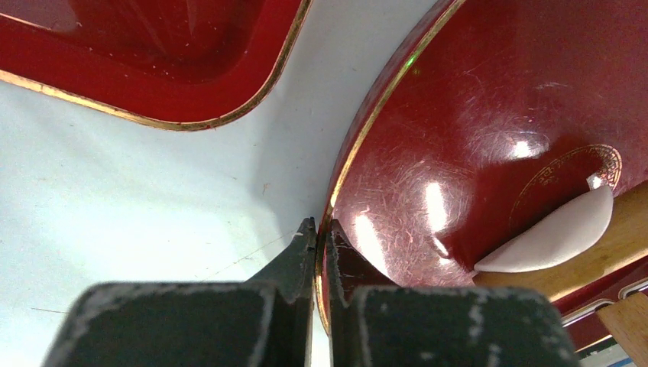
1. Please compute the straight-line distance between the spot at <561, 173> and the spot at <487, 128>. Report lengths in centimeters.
5.5 centimeters
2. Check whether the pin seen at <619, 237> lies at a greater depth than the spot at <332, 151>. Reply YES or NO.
YES
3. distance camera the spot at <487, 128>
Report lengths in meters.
0.142 meters
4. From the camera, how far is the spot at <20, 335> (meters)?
0.150 meters
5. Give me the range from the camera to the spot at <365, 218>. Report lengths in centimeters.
15.3 centimeters
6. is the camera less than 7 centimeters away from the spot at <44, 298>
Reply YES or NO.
NO
